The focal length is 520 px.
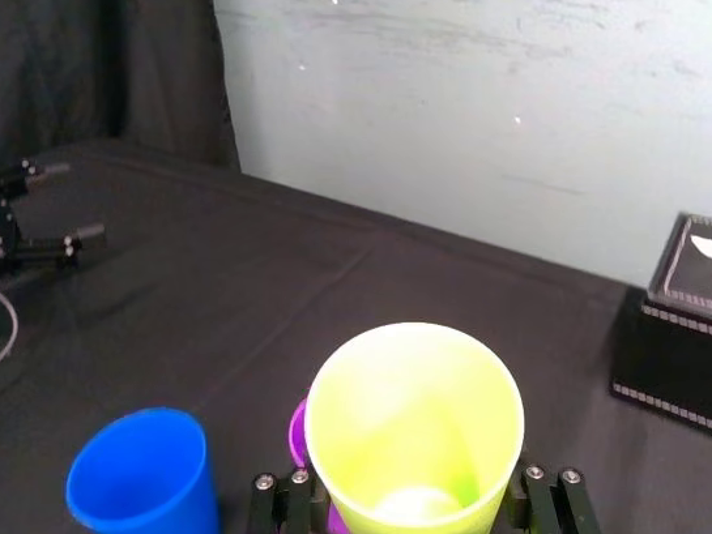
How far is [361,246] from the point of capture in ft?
1.81

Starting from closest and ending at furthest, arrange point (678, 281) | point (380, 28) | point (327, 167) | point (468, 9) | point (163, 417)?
point (163, 417) → point (678, 281) → point (468, 9) → point (380, 28) → point (327, 167)

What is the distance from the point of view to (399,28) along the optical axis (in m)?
0.76

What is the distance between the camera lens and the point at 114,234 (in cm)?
59.9

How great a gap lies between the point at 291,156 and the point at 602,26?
1.999 ft

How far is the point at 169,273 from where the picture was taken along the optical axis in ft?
1.73

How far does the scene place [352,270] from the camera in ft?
1.69

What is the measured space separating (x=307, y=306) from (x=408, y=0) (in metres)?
0.51

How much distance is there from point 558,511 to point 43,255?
37.3cm

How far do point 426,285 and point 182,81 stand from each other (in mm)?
590

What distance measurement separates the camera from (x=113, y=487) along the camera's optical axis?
27.4 centimetres

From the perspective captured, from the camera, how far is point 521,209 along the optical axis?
79.0cm

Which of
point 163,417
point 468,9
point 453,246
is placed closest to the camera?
point 163,417

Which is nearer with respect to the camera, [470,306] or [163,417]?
[163,417]

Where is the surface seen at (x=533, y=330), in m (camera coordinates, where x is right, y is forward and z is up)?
(0.151, 0.430, -0.055)

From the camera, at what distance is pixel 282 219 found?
60.9 centimetres

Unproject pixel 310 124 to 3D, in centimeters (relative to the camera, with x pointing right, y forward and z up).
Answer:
(-8.4, 96.5, 26.5)

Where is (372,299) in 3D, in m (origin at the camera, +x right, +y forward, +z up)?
(0.016, 0.476, -0.030)

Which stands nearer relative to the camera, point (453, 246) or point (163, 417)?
point (163, 417)

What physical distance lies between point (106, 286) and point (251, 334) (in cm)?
17.6

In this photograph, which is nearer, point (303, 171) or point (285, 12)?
point (285, 12)

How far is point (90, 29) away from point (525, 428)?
0.83 meters

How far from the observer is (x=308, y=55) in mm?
886
